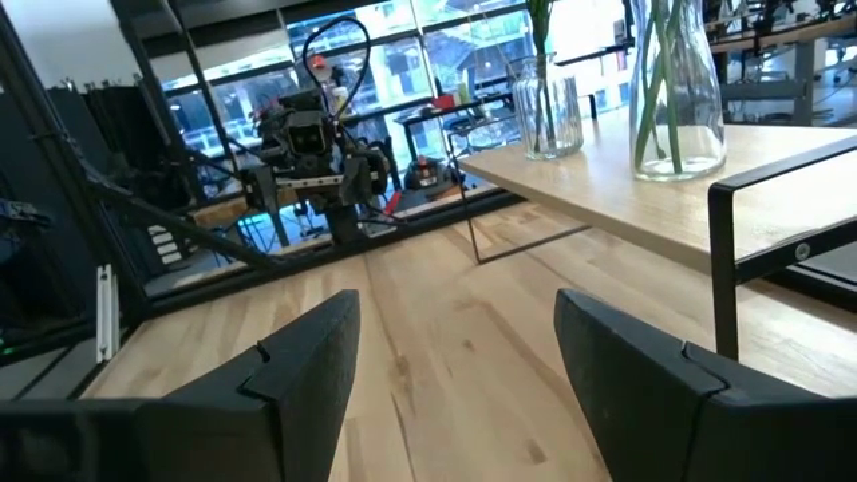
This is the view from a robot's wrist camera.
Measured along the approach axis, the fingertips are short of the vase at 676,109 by 191 millimeters.
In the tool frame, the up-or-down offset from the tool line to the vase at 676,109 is 36 millimeters up.
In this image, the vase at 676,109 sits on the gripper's right.
